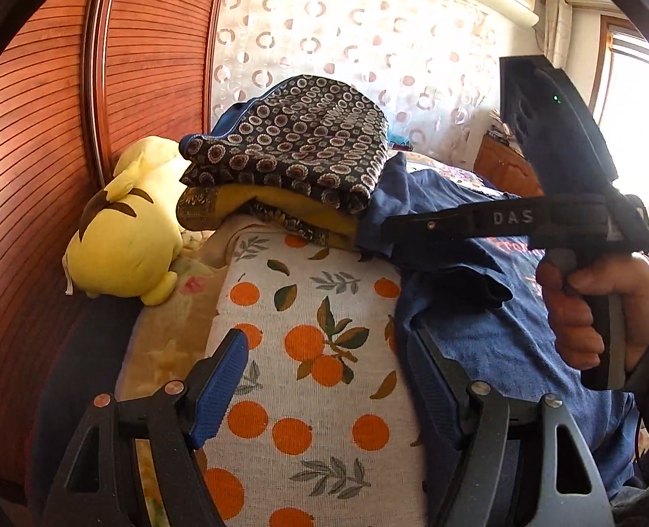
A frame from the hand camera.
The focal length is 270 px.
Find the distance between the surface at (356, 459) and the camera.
0.113m

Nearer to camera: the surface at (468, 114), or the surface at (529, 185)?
The surface at (529, 185)

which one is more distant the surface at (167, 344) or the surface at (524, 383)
The surface at (167, 344)

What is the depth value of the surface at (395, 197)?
0.232m

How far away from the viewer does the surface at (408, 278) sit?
0.217m

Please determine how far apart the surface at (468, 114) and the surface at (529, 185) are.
0.815m

